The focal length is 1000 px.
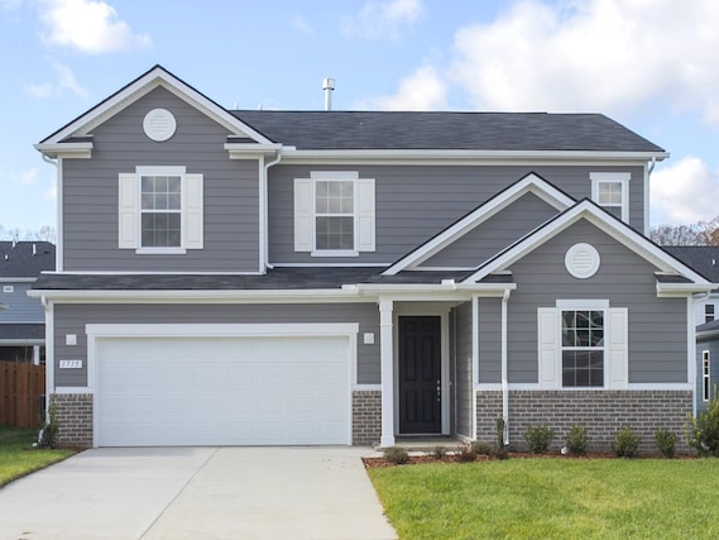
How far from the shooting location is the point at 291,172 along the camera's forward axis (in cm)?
2030

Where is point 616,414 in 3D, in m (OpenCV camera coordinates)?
(4.38, 2.46, 17.04)

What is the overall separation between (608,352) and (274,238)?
698 centimetres

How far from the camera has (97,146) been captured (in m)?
19.2

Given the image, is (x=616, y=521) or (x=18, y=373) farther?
(x=18, y=373)

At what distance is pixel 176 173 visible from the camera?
19.2 metres

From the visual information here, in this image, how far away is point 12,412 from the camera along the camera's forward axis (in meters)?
24.1

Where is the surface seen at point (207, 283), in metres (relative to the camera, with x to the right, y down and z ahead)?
(-2.80, 0.26, 18.44)

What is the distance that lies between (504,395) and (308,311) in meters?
4.01

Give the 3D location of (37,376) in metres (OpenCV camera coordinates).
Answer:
(-7.57, 2.49, 23.50)

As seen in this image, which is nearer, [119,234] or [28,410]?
[119,234]

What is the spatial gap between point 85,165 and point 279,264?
13.9ft

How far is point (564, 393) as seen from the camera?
17.0 m

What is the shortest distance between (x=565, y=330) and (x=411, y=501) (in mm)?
6688

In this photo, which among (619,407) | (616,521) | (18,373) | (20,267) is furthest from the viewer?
(20,267)

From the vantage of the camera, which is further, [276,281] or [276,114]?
[276,114]

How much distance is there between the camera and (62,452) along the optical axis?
1710cm

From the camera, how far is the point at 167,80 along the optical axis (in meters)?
19.0

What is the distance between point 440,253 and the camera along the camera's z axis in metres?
18.7

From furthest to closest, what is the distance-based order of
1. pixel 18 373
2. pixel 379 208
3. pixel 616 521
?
pixel 18 373 → pixel 379 208 → pixel 616 521

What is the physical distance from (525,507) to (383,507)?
1625 mm

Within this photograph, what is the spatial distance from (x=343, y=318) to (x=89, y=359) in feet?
15.5

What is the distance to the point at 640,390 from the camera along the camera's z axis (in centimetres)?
1713
